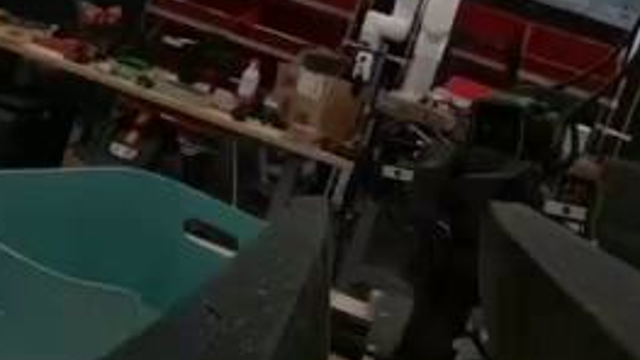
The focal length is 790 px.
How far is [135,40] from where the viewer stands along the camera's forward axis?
3.452 metres

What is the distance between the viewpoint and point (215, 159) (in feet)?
10.824

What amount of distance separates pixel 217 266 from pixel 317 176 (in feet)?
8.581

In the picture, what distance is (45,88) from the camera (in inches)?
123.90

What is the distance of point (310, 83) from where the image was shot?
10.426 feet

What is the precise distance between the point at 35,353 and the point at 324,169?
2830 mm

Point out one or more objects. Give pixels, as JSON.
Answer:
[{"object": "tub", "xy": [57, 273]}]

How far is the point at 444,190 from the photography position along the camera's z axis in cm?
61.1

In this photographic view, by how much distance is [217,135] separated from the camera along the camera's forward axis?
10.671ft

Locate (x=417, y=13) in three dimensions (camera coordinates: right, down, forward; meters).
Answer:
(0.346, -0.595, 2.756)

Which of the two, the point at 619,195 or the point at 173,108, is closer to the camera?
the point at 173,108

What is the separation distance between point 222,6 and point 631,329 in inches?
151.23

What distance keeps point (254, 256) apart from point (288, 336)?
0.014 metres

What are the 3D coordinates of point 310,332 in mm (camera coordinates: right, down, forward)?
(-1, 16, 87)

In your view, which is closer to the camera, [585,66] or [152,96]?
[152,96]

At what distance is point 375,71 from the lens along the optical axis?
114.44 inches

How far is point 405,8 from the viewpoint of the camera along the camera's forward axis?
2781 mm

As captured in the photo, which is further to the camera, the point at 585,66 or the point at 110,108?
the point at 585,66
